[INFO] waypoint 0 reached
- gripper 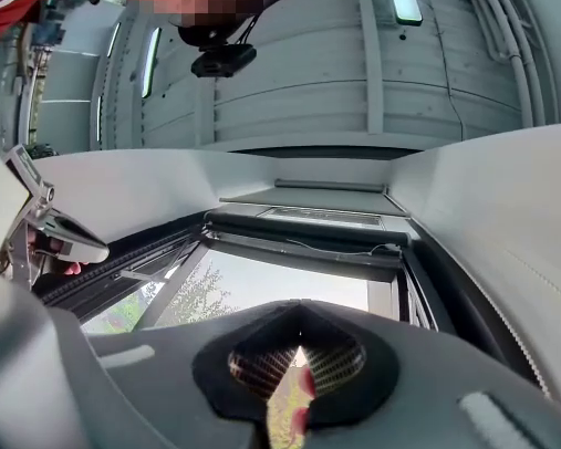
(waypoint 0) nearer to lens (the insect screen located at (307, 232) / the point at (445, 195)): The point at (445, 195).
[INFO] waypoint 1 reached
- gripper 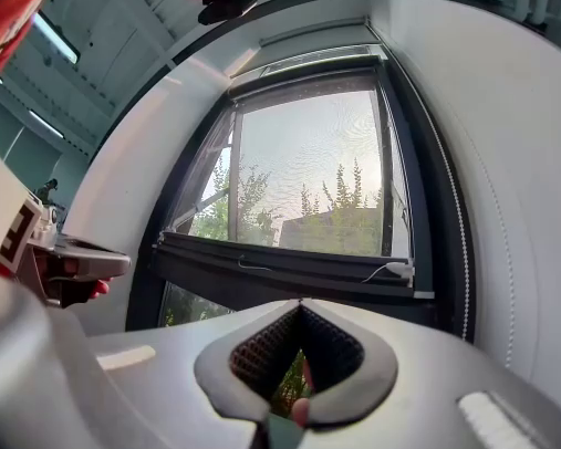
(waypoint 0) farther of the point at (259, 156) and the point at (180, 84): The point at (180, 84).
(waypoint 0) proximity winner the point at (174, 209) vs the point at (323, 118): The point at (174, 209).
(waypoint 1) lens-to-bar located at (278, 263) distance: 12 inches.
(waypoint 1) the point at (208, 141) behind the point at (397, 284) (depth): 16 inches.
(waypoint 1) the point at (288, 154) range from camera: 27 inches.
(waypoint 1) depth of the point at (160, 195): 20 inches.
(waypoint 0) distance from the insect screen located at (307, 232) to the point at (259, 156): 27 inches.
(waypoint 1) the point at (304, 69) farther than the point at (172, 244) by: 3 inches.
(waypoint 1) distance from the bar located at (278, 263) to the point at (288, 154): 21 inches.
